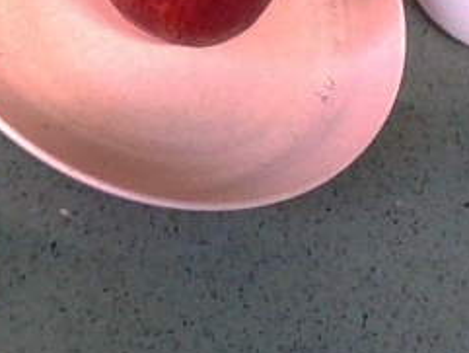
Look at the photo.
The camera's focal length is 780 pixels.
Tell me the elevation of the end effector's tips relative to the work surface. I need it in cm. approx. 17.3 centimeters
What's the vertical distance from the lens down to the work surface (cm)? approx. 25.9 centimeters
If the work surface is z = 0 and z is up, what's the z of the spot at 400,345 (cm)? approx. 0.0 centimeters
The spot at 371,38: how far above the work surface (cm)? approx. 1.8 centimeters
